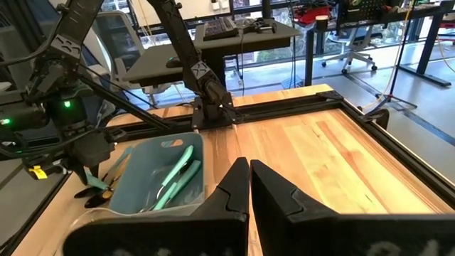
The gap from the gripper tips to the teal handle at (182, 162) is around thirty-nine centimetres.
